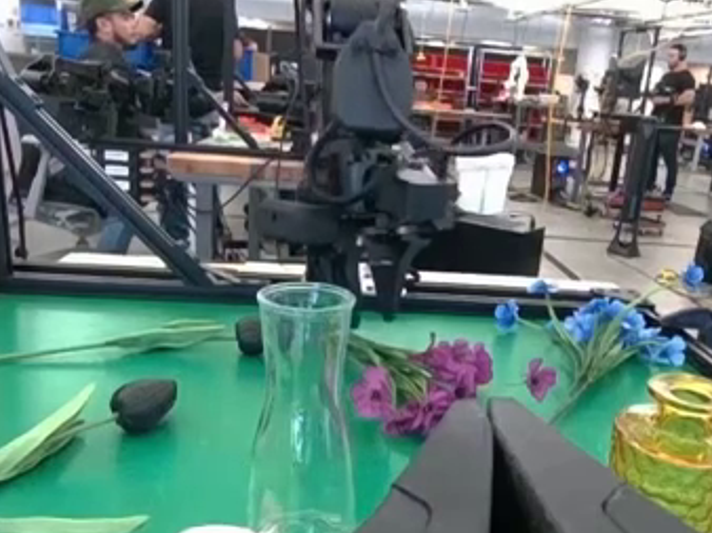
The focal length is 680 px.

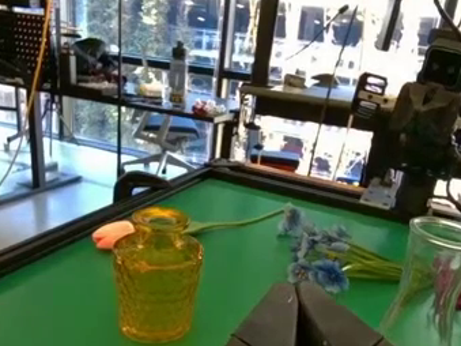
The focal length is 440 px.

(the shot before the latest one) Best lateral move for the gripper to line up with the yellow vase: right.
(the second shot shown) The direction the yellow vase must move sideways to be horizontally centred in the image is right.
